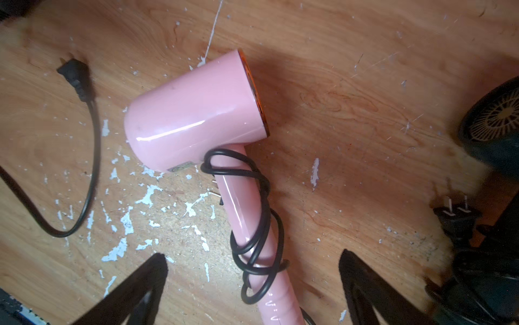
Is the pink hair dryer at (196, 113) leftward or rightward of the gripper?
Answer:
Left!
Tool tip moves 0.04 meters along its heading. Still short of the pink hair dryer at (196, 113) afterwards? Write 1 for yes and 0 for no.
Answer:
1
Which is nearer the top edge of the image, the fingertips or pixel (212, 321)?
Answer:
The fingertips
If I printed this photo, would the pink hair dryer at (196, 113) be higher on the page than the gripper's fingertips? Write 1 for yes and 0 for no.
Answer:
1
